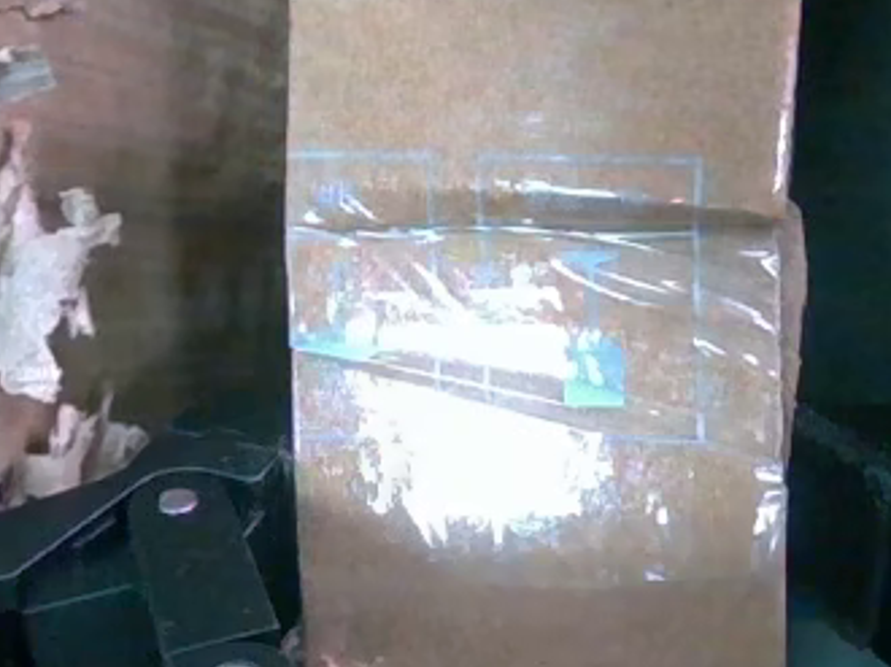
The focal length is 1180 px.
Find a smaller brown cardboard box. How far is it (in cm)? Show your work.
Position in the image: (538, 55)
Edges: (295, 384), (787, 384)
Apparent span = 787 - 295 = 492 px
True span ~ 5.5 cm
Depth = focal length * true span / apparent span = 1180 * 5.5 / 492 = 13.2 cm
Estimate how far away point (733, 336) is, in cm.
12.8
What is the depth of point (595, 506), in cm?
13.1
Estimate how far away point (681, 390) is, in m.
0.129
